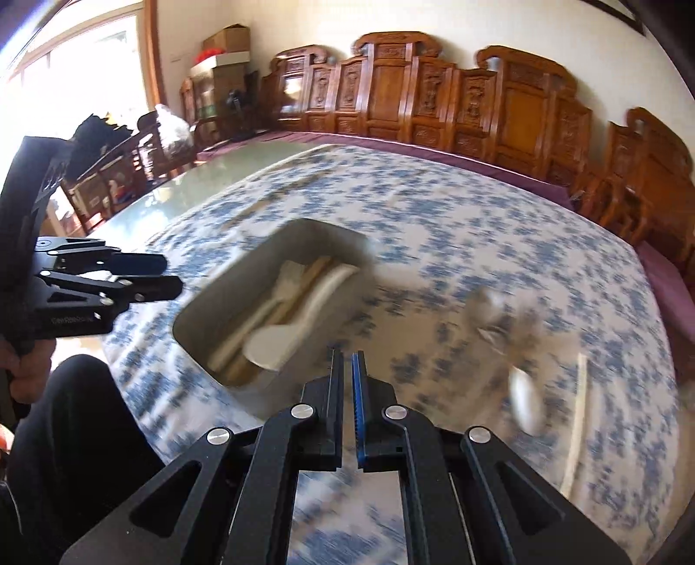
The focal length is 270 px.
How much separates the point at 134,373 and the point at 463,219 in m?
0.532

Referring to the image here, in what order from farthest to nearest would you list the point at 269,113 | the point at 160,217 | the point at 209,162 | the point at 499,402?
the point at 269,113, the point at 209,162, the point at 160,217, the point at 499,402

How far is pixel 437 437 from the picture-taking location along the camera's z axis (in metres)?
0.065

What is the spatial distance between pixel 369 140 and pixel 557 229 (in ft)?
3.623

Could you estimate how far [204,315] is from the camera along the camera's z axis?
246mm

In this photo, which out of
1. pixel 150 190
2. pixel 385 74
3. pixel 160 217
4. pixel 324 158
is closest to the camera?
pixel 160 217

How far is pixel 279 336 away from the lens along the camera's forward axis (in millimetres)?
238

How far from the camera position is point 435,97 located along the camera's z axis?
101.7 cm

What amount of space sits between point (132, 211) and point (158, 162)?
103.2 centimetres

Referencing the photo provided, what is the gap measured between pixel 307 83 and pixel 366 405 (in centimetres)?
190.2

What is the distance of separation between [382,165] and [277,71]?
1612mm

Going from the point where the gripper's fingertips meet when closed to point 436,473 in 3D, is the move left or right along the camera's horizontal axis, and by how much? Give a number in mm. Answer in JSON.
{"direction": "right", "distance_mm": 21}

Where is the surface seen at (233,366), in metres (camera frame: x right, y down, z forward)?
(-0.109, 0.071, 0.238)

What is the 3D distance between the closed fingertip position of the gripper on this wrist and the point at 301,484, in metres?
0.118

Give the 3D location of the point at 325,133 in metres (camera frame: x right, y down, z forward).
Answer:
(-0.126, -0.969, 1.416)

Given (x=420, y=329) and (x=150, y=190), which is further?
(x=150, y=190)

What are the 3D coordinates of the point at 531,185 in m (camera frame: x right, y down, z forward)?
(0.779, -0.453, 0.855)

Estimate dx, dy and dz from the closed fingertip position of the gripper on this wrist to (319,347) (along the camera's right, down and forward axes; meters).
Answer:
(-0.025, 0.012, 0.105)

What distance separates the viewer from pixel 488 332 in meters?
0.251

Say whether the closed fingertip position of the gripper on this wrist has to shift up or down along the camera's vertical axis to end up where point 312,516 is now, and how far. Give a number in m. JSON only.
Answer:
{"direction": "down", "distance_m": 0.127}

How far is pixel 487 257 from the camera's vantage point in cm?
34.5

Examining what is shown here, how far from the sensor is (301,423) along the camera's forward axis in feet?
0.239

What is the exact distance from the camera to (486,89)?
2.819ft

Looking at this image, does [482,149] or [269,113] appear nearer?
[482,149]

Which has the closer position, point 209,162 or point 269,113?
point 209,162

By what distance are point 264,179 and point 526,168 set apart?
1137 mm

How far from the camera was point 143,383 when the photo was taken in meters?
0.217
